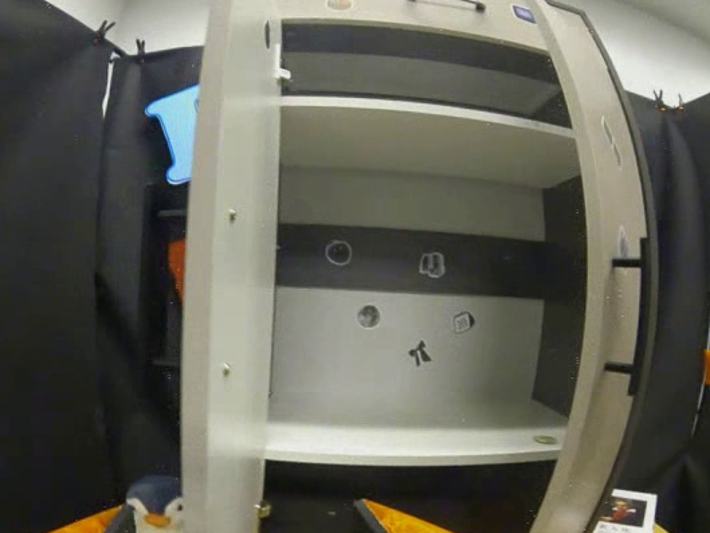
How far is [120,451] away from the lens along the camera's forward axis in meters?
0.982

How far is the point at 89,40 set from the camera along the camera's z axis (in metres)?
0.874

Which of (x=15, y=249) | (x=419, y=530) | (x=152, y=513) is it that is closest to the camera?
(x=419, y=530)

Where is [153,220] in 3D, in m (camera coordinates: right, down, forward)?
(-0.510, -0.147, 1.034)

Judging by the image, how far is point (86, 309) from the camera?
38.12 inches

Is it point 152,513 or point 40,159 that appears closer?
point 152,513

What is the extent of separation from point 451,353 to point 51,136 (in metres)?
1.012

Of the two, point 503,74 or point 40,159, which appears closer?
point 503,74

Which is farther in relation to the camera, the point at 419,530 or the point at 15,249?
the point at 15,249

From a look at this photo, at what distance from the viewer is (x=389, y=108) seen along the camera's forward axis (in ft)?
1.526

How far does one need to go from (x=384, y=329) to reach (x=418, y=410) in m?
0.156

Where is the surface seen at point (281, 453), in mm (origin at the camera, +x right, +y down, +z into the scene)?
(-69, 213, 398)

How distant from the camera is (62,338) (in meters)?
0.866

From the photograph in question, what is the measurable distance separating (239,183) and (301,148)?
1.236ft

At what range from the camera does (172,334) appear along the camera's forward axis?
3.375 feet

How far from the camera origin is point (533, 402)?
0.698 m

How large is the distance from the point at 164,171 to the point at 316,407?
32.81 inches

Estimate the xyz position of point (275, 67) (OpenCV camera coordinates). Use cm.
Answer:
(-6.7, -23.2, 39.6)

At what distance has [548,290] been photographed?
0.711m

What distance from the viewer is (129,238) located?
1.016 meters

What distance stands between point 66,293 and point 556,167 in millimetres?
1080

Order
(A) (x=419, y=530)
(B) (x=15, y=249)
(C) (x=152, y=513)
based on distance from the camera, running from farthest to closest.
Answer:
(B) (x=15, y=249), (C) (x=152, y=513), (A) (x=419, y=530)

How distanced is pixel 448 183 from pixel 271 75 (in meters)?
0.414
